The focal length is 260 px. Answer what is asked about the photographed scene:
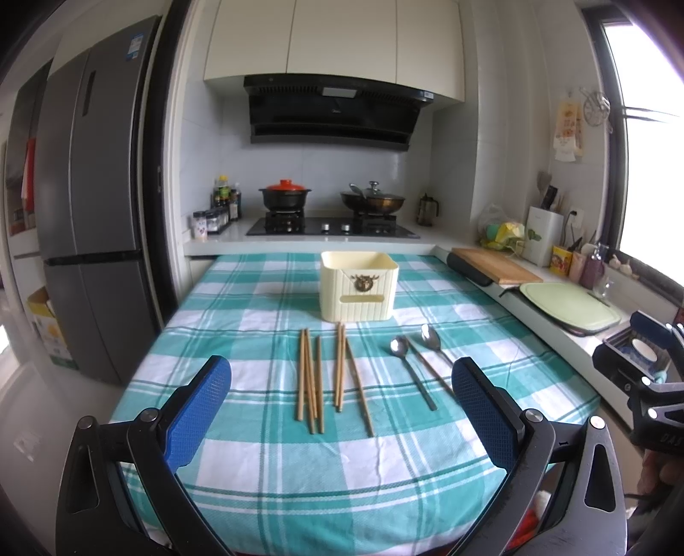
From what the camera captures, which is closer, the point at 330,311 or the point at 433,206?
the point at 330,311

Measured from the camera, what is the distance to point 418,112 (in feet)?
3.818

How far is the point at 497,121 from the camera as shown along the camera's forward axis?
94.3 centimetres

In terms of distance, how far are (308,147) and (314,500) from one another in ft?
5.010

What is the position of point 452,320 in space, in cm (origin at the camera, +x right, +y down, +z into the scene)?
(27.6, 9.1, 60.2)

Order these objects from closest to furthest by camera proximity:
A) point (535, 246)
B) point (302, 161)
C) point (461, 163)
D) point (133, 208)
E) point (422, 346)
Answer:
point (422, 346) → point (133, 208) → point (535, 246) → point (461, 163) → point (302, 161)

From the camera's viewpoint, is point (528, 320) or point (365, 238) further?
point (365, 238)

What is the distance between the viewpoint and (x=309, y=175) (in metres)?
1.416

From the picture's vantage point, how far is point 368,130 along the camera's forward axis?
4.086ft

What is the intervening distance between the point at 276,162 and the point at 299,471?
1463 mm

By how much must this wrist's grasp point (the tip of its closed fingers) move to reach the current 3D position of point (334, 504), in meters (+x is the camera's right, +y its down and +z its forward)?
(-0.006, 0.203, 0.080)

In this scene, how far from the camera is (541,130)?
80.9 centimetres

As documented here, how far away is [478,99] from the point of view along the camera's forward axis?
900mm

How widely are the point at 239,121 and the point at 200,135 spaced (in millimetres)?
386

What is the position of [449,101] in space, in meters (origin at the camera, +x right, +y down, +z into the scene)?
(0.570, -0.949, 1.053)

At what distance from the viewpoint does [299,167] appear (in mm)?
1389

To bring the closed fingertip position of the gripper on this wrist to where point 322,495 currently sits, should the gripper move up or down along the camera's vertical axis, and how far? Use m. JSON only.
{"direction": "down", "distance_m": 0.198}

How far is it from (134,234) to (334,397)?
3.160ft

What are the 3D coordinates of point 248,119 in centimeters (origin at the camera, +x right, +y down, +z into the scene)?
(-52.1, -93.2, 122.6)

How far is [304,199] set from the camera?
119.6 cm

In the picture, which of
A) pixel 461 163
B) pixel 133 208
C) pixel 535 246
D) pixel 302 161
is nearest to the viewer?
pixel 133 208

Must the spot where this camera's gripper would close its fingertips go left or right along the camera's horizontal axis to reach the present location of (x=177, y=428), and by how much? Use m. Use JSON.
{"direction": "left", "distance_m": 0.052}

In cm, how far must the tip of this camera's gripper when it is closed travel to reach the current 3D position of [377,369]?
33.4

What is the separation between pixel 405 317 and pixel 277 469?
448 millimetres

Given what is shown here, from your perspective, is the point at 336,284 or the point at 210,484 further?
the point at 336,284

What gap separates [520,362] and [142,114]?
4.454ft

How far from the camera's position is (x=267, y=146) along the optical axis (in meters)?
1.313
